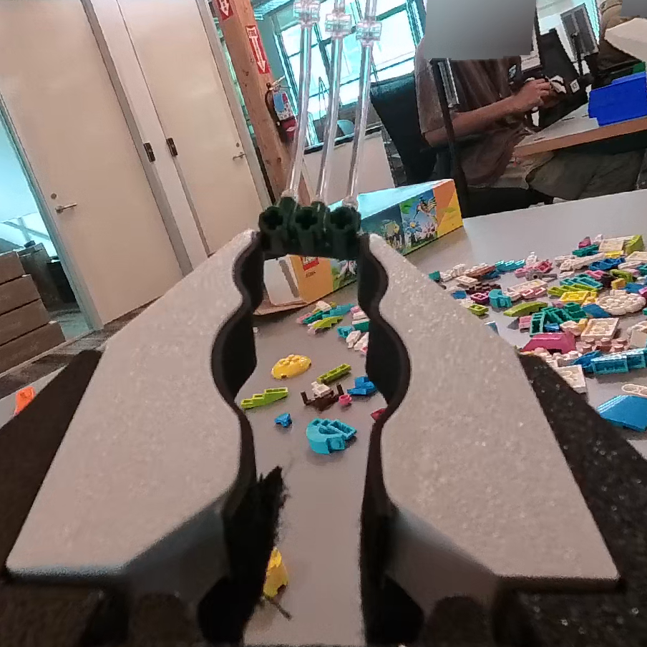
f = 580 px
how much farther the point at (x=111, y=0) is than the point at (x=574, y=358) = 158.3 inches
the point at (x=534, y=468) z-depth = 3.0 inches
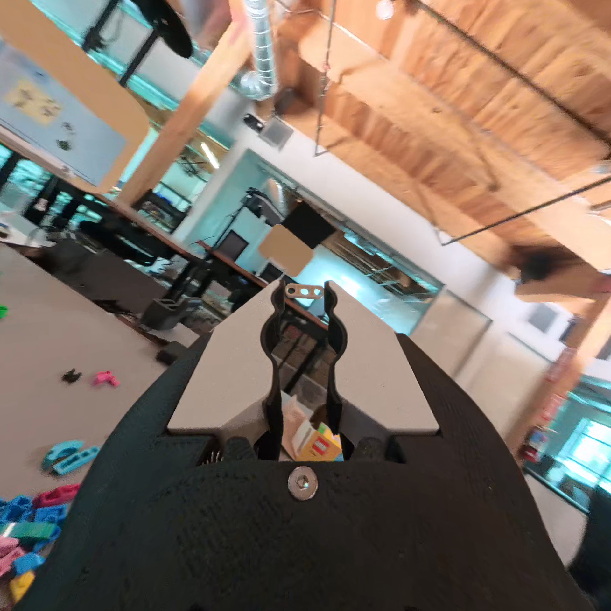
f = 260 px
how much farther the point at (x=553, y=454) is than the point at (x=289, y=435) = 168.2 inches
the point at (x=192, y=126) z-depth = 104.7 inches
